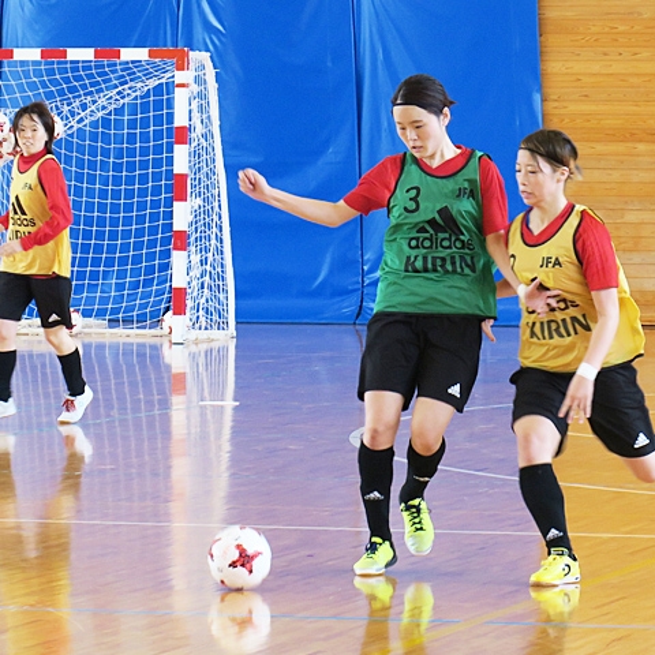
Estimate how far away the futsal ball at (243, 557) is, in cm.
827.3
